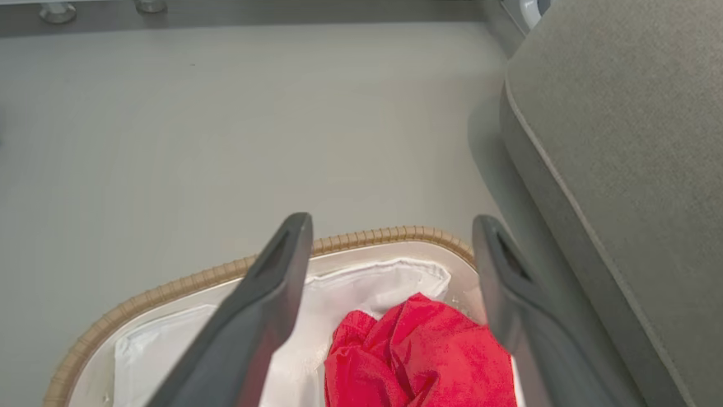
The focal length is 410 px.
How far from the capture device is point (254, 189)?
456mm

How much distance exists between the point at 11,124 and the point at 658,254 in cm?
64.5

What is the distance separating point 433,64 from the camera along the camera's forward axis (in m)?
0.63

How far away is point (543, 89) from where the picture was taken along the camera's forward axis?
0.42 meters

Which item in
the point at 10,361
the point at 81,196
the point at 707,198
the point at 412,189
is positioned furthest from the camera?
the point at 412,189

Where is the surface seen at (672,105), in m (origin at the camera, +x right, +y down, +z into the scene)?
(0.249, -0.078, 0.305)

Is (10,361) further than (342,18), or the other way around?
(342,18)

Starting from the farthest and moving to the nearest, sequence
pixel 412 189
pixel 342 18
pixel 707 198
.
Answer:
pixel 342 18 > pixel 412 189 > pixel 707 198

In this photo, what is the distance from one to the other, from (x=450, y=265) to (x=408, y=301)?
1.75 inches

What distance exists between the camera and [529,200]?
546mm

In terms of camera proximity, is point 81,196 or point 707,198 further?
point 81,196

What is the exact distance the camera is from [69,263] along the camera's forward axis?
0.38 m

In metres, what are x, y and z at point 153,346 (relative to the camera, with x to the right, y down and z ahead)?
(-0.129, 0.089, 0.253)

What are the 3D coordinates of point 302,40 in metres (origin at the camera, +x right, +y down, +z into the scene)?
(-0.084, -0.235, 0.584)

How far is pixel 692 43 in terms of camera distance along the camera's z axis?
0.29 m

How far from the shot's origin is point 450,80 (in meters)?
0.62

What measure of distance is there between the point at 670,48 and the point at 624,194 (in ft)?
0.42

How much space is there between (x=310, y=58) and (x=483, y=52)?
0.997 ft

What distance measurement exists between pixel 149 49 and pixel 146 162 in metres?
0.17

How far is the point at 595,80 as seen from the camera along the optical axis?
360 millimetres

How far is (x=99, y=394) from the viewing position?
0.23 m

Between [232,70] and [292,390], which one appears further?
[232,70]

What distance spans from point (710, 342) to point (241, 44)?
2.002ft
